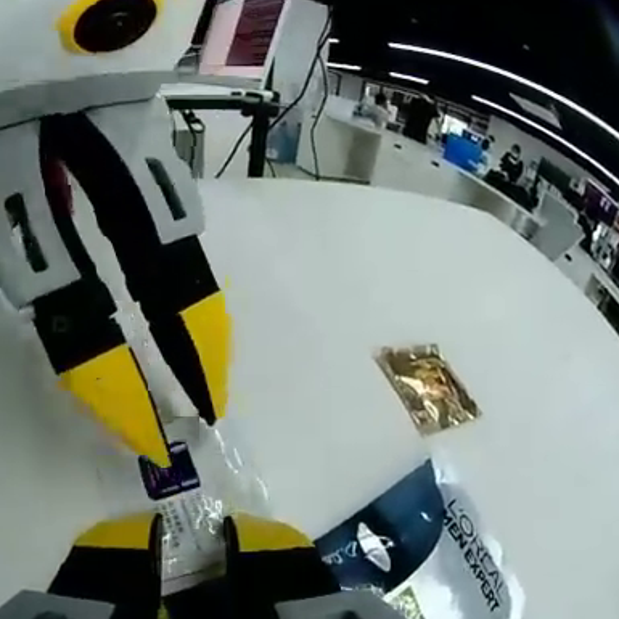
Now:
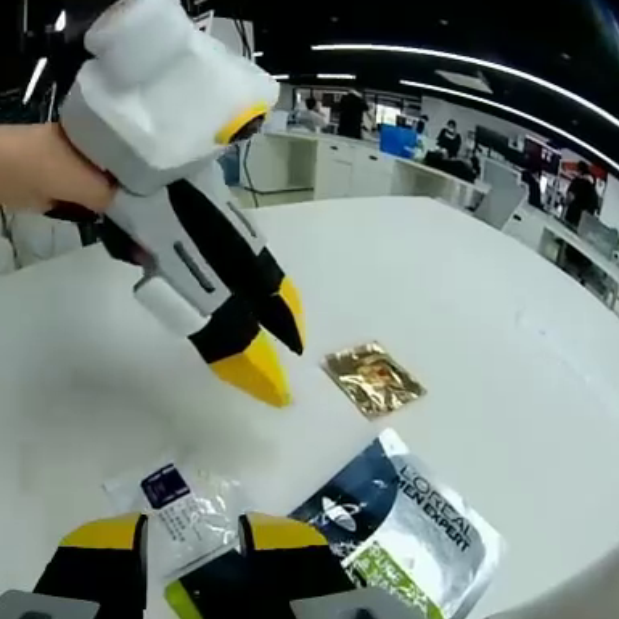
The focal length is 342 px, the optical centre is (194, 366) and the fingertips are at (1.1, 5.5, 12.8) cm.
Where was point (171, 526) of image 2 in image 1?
[166, 526]
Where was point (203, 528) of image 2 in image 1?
[204, 534]
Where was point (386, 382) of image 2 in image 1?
[444, 393]
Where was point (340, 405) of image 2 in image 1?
[391, 410]
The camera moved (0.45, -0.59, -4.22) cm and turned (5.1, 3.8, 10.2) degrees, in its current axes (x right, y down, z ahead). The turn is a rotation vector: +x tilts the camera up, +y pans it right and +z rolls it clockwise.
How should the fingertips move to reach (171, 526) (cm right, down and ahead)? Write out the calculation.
In image 1: (166, 526)
Lens distortion: large, but it mostly cancels out here
Corrected for the turn = (166, 526) rotated by (-5.1, -3.8, -10.2) degrees = (174, 570)
Disparity in y = 570 − 526 = 44 px
Pixels from centre = 570 − 366 = 204 px
Depth = (focal length × move down − pixels from centre × move ahead) ÷ disparity = (342 × (-0.59) − 204 × (-4.22)) ÷ 44 = (-201.78 − (-860.88)) ÷ 44 = 659.1 ÷ 44 = 15.0 cm
Right of the camera ≈ -1.1 cm
Down from the camera ≈ 7.7 cm
Offset = (right, down, depth) − fingertips = (-1.1, 7.7, 15.0) − (1.1, 5.5, 12.8) = (-2.2, 2.2, 2.2) cm
If I closed now, would that point be between the fingertips? no
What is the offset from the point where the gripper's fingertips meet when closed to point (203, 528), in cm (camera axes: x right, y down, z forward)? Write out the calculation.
In image 1: (204, 534)
Lens distortion: large, but it mostly cancels out here
Corrected for the turn = (204, 534) rotated by (-5.1, -3.8, -10.2) degrees = (215, 570)
Disparity in y = 570 − 528 = 42 px
Pixels from centre = 570 − 366 = 204 px
Depth = (focal length × move down − pixels from centre × move ahead) ÷ disparity = (342 × (-0.59) − 204 × (-4.22)) ÷ 42 = (-201.78 − (-860.88)) ÷ 42 = 659.1 ÷ 42 = 15.7 cm
Right of the camera ≈ 0.4 cm
Down from the camera ≈ 8.1 cm
Offset = (right, down, depth) − fingertips = (0.4, 8.1, 15.7) − (1.1, 5.5, 12.8) = (-0.7, 2.6, 2.9) cm
If I closed now, would that point be between the fingertips? no
